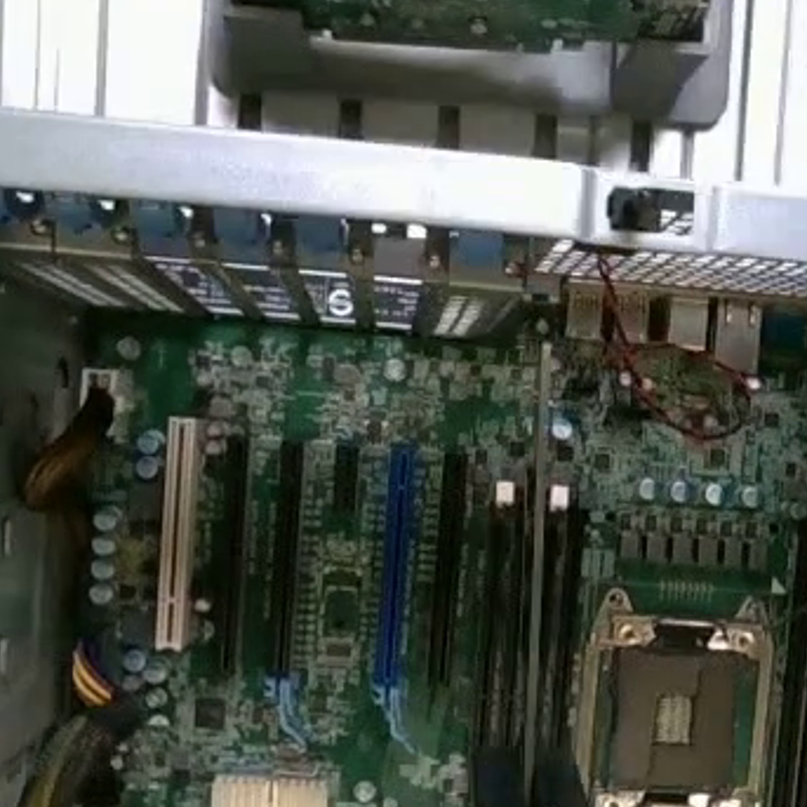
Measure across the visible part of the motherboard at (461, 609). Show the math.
True size: about 27.6 cm
Edges: (83, 615), (788, 605)
Apparent size = sqrt((788 - 83)^2 + (615 - 605)^2) = 705 px
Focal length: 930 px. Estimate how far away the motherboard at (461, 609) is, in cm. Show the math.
Depth = focal length * true size / apparent size = 930 * 27.6 / 705 = 36.4 cm
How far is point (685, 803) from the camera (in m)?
0.374
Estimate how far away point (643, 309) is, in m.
0.345
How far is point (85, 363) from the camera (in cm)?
34.9
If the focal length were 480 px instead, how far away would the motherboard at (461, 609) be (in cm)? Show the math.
Depth = focal length * true size / apparent size = 480 * 27.6 / 705 = 18.8 cm
